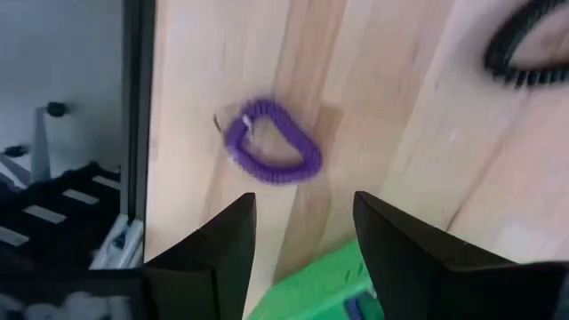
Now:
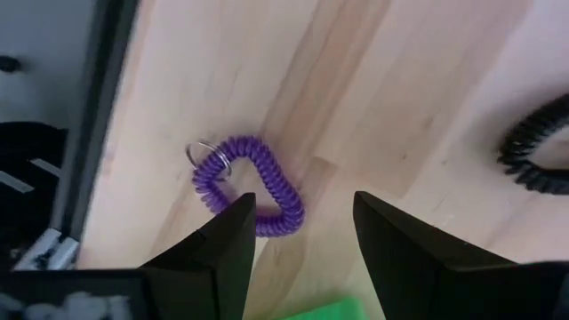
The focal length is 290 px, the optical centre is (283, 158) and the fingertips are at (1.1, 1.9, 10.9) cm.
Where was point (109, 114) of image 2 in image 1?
[149, 105]
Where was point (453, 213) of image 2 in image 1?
[455, 132]
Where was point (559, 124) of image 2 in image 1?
[529, 25]
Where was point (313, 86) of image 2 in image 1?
[308, 43]
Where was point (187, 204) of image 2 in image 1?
[222, 170]
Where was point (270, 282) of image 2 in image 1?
[306, 228]
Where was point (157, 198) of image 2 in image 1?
[198, 170]
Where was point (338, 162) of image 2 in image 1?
[343, 107]
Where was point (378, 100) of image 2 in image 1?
[366, 42]
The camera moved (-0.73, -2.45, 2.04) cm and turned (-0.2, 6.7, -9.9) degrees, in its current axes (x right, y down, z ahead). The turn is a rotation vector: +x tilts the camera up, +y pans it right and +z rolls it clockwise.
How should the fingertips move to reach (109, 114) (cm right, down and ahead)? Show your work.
Match in image 1: (149, 105)
Lens distortion: small
Corrected for the turn = (149, 105) rotated by (0.2, -6.7, 9.9) degrees = (118, 74)
Disparity in y = 74 - 114 = -40 px
Pixels from centre = 74 - 158 = -84 px
Depth = (focal length × move down - pixels from centre × move ahead) / disparity = (290 × (-2.45) - (-84) × 2.04) / (-40) = (-710.5 - (-171.36)) / (-40) = -539.14 / (-40) = 13.5 cm
Right of the camera = (x - centre x) × depth / focal length = (109 - 283) × 13.5 / 290 = -8.1 cm
Down from the camera = (y - centre y) × depth / focal length = (114 - 158) × 13.5 / 290 = -2.0 cm
Offset = (right, down, depth) - fingertips = (-8.1, -2.0, 13.5) - (1.1, 1.9, 10.9) = (-9.2, -3.9, 2.6) cm
Between the fingers? no
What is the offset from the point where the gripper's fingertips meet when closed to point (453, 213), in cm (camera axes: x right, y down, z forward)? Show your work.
Match in image 1: (455, 132)
Lens distortion: small
Corrected for the turn = (455, 132) rotated by (0.2, -6.7, 9.9) degrees = (414, 158)
Disparity in y = 158 - 213 = -55 px
Pixels from centre = 158 - 158 = 0 px
Depth = (focal length × move down - pixels from centre × move ahead) / disparity = (290 × (-2.45) - 0 × 2.04) / (-55) = (-710.5 - 0) / (-55) = -710.5 / (-55) = 12.9 cm
Right of the camera = (x - centre x) × depth / focal length = (453 - 283) × 12.9 / 290 = 7.6 cm
Down from the camera = (y - centre y) × depth / focal length = (213 - 158) × 12.9 / 290 = 2.4 cm
Offset = (right, down, depth) - fingertips = (7.6, 2.4, 12.9) - (1.1, 1.9, 10.9) = (6.5, 0.5, 2.0) cm
Between the fingers? no
